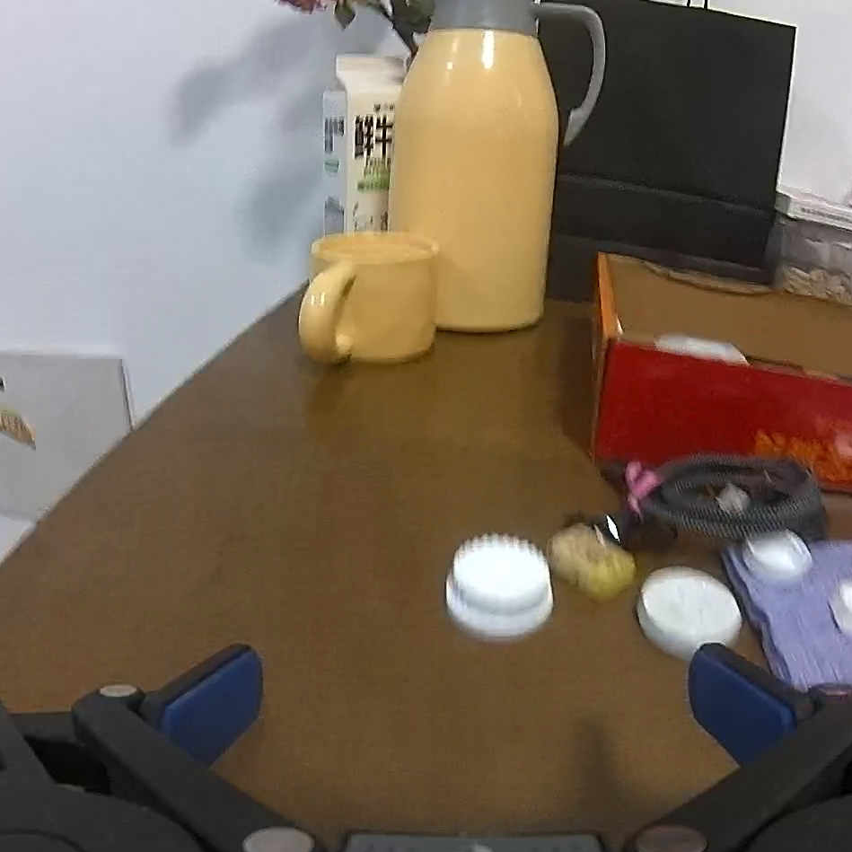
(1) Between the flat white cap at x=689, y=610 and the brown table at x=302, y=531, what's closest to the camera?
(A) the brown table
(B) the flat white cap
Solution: B
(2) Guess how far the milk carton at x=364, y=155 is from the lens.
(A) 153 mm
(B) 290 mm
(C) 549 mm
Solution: C
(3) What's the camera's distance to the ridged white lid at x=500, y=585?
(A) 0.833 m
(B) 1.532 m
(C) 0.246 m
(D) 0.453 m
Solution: C
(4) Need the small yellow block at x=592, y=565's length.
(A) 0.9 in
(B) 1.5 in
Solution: B
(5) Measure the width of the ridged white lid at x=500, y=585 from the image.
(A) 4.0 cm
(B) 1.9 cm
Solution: A
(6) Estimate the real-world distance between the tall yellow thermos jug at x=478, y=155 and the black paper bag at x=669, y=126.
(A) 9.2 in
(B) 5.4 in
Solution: A
